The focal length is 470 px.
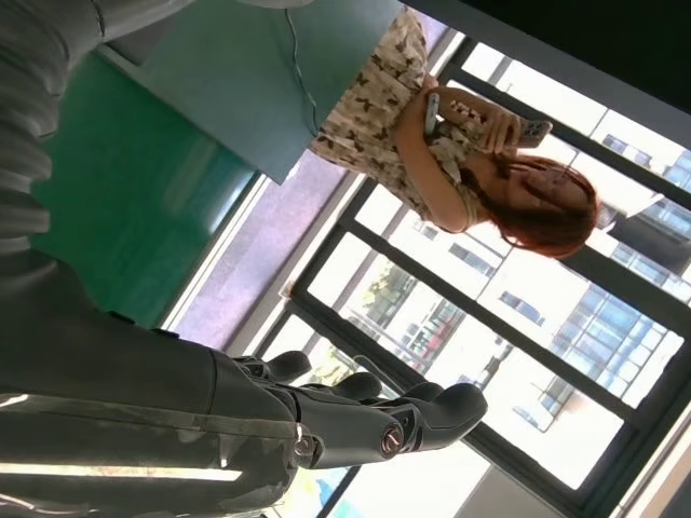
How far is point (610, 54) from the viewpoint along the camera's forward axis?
0.269 m

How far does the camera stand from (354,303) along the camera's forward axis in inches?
110.87

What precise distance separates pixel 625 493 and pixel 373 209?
1996mm

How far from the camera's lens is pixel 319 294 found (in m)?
2.871

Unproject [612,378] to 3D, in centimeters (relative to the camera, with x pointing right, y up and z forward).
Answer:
(138.3, -61.8, 233.4)

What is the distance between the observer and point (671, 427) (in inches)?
85.98

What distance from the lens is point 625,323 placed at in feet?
7.732

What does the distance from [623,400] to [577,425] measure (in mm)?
264

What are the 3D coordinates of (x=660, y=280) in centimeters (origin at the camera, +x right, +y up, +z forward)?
(162.2, -10.9, 232.0)

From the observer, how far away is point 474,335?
258.6cm

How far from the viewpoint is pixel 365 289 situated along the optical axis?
281.0 cm

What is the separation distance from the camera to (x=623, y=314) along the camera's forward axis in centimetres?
236.6

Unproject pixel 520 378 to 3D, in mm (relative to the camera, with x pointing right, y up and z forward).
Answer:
(955, -649, 2480)

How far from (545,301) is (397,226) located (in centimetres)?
94.4

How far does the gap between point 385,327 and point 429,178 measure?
5.823 feet

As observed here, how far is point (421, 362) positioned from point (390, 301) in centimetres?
39.4

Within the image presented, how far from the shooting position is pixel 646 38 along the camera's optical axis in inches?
10.31

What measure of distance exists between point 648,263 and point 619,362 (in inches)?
21.03
